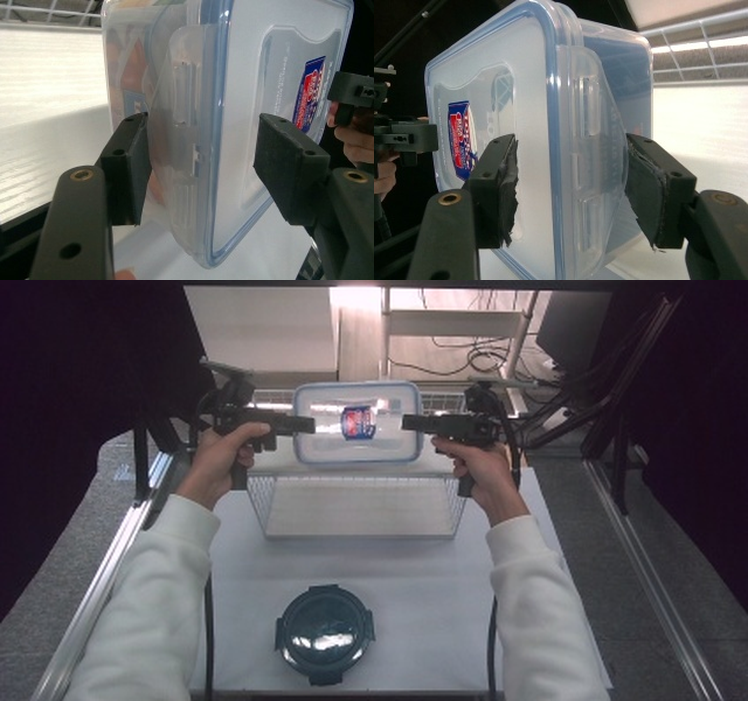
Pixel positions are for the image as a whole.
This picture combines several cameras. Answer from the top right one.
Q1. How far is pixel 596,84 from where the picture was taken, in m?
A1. 0.092 m

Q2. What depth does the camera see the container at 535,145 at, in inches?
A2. 4.2 in

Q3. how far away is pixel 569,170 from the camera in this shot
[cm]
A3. 9.1 cm

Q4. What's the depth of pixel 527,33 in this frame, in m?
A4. 0.098 m

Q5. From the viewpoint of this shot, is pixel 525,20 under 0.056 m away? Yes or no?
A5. no

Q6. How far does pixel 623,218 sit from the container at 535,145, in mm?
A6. 71 mm

